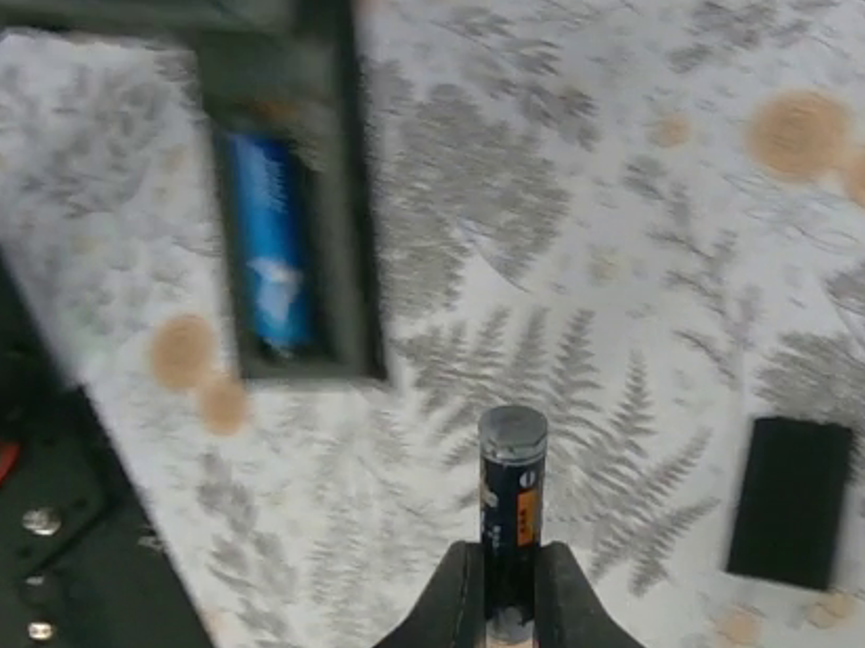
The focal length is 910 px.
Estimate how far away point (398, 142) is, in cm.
43.1
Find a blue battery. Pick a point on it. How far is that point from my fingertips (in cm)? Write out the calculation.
Where the fingertips would meet: at (510, 560), depth ≈ 14.9 cm
Blue battery: at (268, 205), depth ≈ 18.8 cm
Ahead = object depth - fingertip depth = 18.8 - 14.9 = 3.9 cm
Right of the fingertips ≈ -5.0 cm
Down from the fingertips ≈ -6.9 cm
Straight-line distance = √(ahead² + right² + down²) = √(3.9² + (-5.0)² + (-6.9)²) = 9.4 cm
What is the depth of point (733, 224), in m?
0.370
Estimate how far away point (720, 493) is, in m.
0.352
